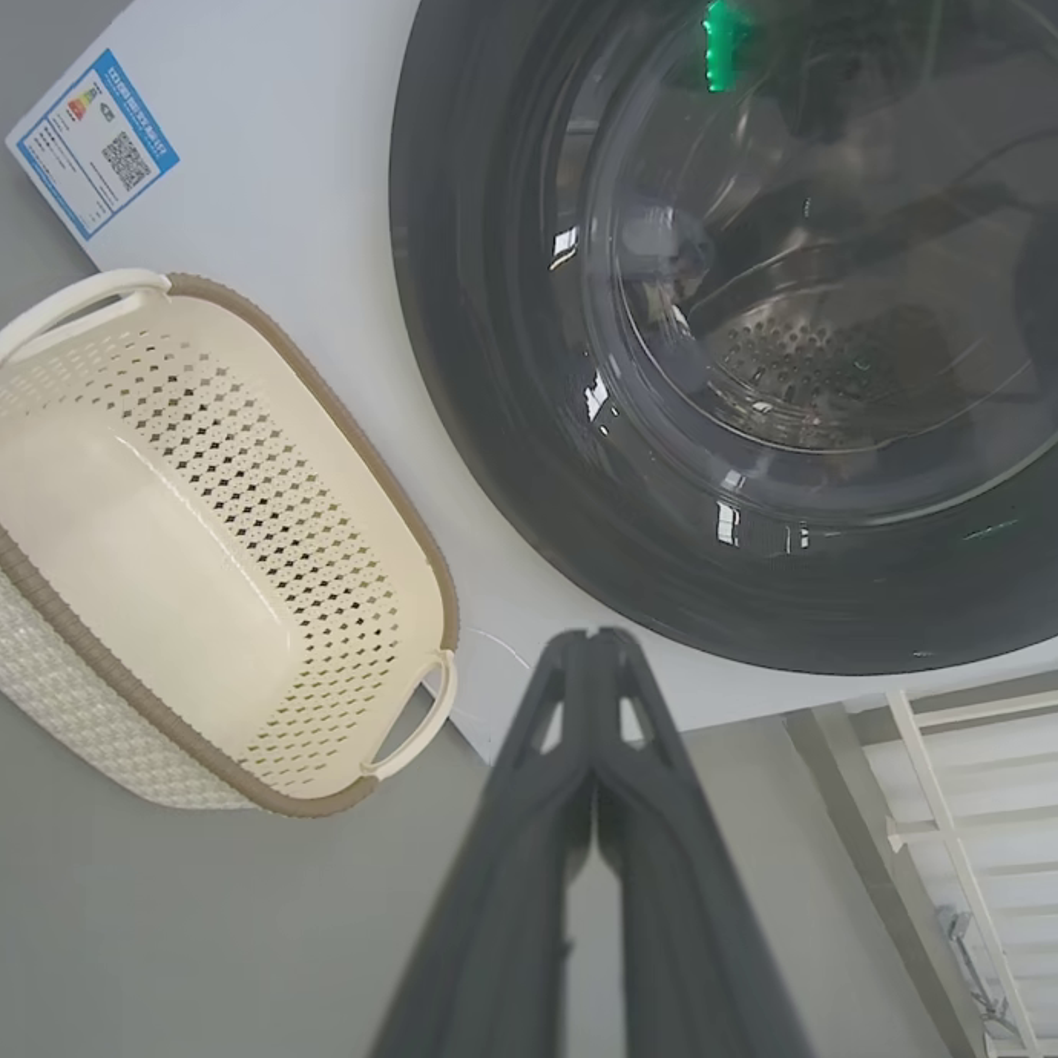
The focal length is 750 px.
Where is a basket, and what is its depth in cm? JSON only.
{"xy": [160, 546], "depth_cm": 50.7}
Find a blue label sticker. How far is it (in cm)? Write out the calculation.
Pixel: (98, 152)
Edges: (59, 99), (140, 195)
Size in the image = sqrt((140 - 59)^2 + (195 - 99)^2) = 126 px
True size ≈ 7.3 cm
Depth = focal length * true size / size in the image = 750 * 7.3 / 126 = 43.5 cm
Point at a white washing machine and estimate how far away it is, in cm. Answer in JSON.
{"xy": [854, 328], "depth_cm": 42.6}
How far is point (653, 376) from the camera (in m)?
0.465
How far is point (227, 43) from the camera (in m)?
0.401
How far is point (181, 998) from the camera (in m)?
0.422
